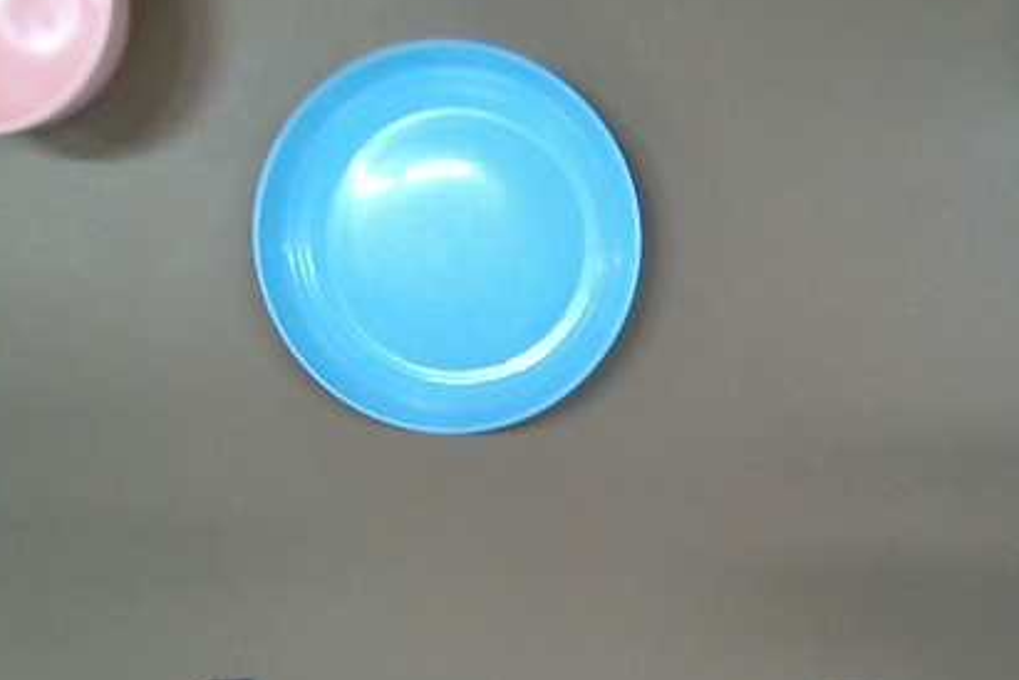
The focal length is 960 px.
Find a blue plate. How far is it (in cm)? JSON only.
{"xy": [447, 232], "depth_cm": 50.6}
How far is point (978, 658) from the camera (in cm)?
53.0
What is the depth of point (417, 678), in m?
0.543
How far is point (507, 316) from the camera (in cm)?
51.0
